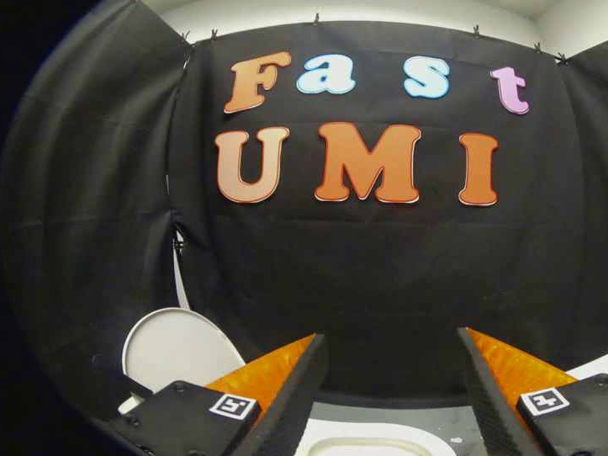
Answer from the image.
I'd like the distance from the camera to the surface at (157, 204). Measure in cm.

Maybe 119.6 cm.

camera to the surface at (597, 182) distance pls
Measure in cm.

About 67.4 cm from the camera.

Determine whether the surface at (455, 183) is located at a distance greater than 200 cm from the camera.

no

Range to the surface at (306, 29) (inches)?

I'd say 43.4 in.

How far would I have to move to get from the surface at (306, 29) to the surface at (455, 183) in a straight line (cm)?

Around 120.8 cm, point to point.

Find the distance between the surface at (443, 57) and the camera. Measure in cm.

Somewhere near 94.1 cm.

